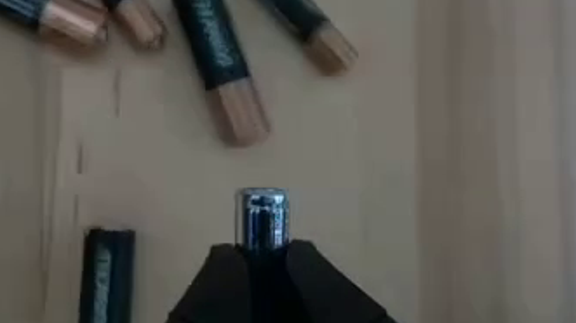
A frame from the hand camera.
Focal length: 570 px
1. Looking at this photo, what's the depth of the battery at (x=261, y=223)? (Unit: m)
0.099 m.
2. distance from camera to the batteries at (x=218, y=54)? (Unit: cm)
15.3 cm.
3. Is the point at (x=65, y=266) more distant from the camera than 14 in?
No.
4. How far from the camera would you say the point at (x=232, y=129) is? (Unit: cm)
15.7 cm.
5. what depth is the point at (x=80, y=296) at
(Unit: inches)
5.6 in.
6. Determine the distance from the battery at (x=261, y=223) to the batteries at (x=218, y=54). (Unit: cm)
6.9 cm.
